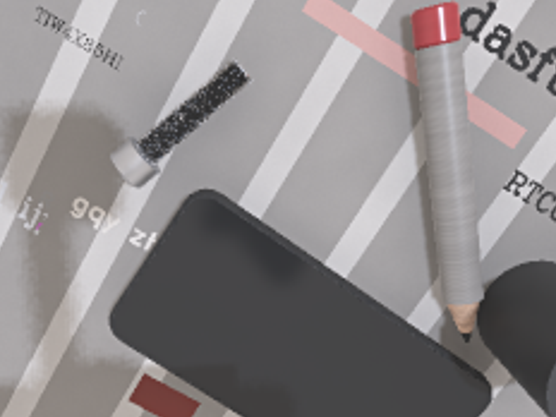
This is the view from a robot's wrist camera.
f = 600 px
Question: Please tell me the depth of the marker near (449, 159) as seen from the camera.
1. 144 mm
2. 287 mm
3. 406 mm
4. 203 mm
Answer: 4

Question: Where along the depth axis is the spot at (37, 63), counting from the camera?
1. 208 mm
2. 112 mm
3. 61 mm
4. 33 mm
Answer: 1

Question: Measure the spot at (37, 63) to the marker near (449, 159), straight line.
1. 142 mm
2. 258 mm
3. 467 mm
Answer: 1

